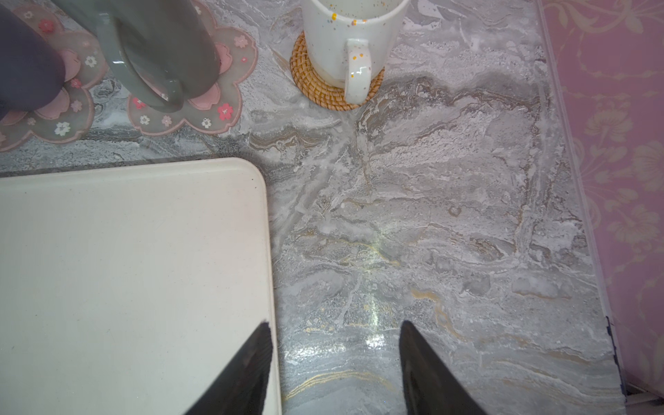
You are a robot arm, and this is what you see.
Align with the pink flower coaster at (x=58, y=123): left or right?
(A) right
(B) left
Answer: B
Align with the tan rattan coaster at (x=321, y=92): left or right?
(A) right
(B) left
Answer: B
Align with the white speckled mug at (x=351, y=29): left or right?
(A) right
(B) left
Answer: A
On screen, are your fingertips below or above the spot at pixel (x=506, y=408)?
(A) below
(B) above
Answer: B
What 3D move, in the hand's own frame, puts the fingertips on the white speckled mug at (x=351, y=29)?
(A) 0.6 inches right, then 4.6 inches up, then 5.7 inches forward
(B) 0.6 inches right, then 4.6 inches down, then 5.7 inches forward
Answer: A
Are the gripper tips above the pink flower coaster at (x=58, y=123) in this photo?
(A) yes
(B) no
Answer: B
